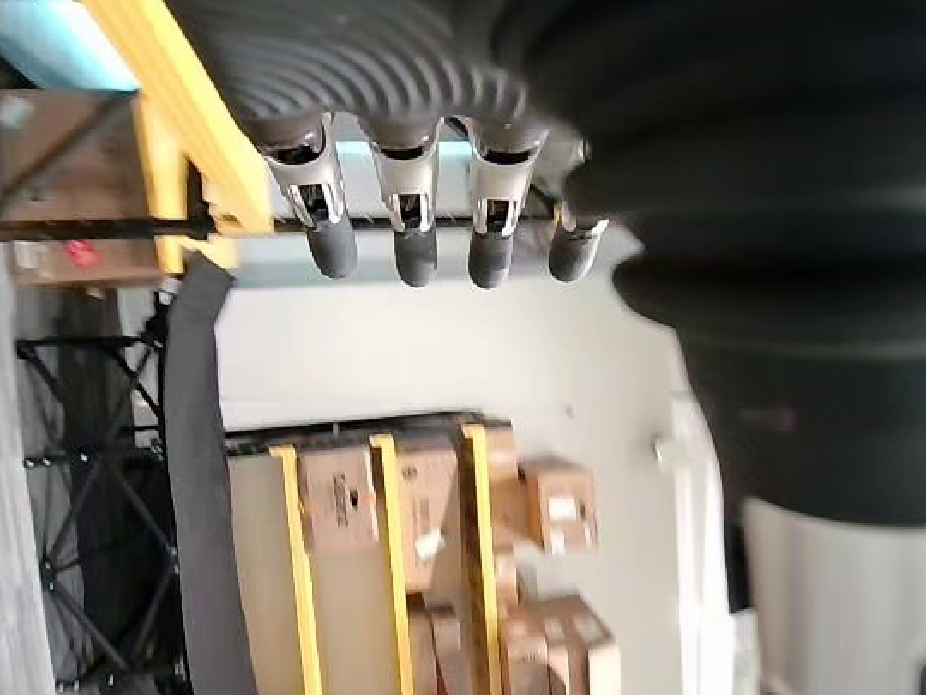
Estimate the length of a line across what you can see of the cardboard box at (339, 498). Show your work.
Physical span ≈ 20.0 cm
Edges: (302, 503), (374, 495)
Span in pixels = √((374 − 302)² + (503 − 495)²) = 72 px
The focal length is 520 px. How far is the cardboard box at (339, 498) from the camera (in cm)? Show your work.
Depth = focal length × physical span / span in pixels = 520 × 20.0 / 72 = 144.4 cm
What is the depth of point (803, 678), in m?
0.061
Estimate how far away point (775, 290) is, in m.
0.050
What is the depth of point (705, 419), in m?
0.065
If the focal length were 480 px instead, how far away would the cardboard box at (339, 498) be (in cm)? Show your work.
Depth = focal length × physical span / span in pixels = 480 × 20.0 / 72 = 133.3 cm
